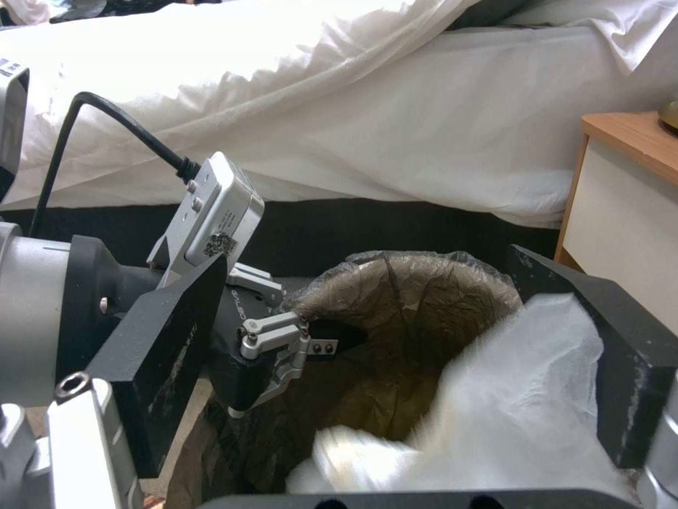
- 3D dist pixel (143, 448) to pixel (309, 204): 49.4 centimeters
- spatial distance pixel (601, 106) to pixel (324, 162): 37.7 centimeters
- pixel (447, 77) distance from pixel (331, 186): 19.7 centimeters
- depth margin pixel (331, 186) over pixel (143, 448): 46.1 centimeters
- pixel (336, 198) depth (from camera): 55.8 centimeters
